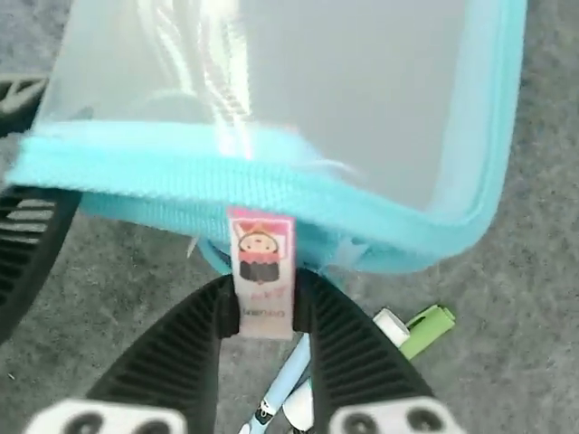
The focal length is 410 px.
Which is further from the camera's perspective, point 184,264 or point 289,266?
point 184,264

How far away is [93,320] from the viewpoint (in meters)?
0.22

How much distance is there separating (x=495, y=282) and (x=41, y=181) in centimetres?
21.6

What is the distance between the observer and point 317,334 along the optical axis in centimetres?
10.5

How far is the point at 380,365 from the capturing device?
91mm

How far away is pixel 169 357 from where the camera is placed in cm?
9.1

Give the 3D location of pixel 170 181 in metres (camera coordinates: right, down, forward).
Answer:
(-0.032, -0.009, 0.102)

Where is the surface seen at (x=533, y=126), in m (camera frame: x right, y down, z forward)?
(0.117, -0.045, 0.204)

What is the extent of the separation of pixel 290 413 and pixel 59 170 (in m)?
0.18

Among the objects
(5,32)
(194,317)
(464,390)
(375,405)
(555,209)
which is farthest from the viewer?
(464,390)

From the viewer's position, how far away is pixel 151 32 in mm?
137

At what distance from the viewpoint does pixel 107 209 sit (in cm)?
14.4

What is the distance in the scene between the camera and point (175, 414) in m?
0.07

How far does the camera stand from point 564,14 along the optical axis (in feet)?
0.63

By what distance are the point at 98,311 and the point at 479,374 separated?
219mm

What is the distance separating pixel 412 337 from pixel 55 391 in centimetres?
20.5

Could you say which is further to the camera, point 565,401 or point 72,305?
point 565,401
